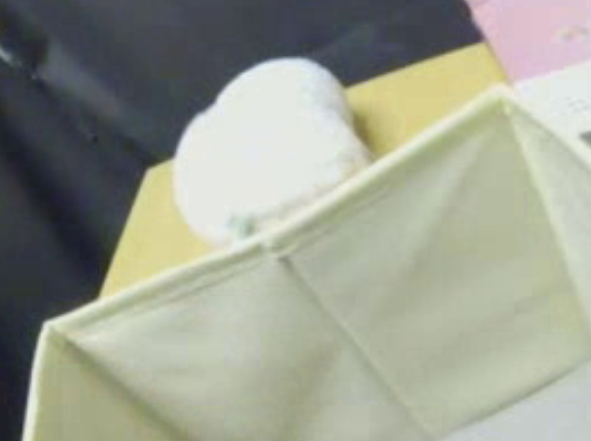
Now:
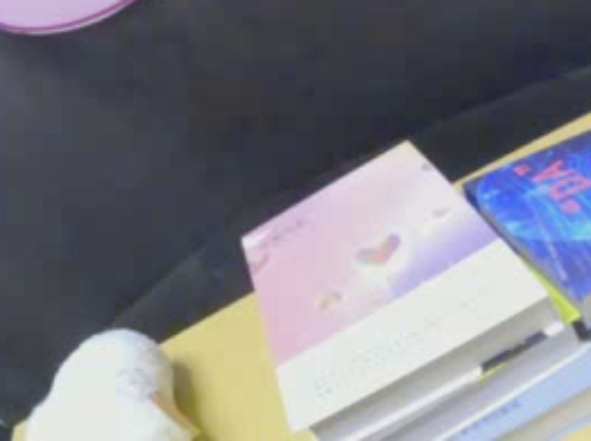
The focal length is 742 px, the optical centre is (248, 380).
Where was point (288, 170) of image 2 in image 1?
out of view
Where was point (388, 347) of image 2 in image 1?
out of view
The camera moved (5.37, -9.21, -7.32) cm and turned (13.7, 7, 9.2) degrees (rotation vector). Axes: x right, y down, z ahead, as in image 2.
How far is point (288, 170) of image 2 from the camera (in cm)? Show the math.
Same point in image 1: out of view, so can't triangulate
Estimated depth ≈ 76.6 cm
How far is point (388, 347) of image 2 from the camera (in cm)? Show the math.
Same point in image 1: out of view, so can't triangulate
Estimated depth ≈ 40.6 cm
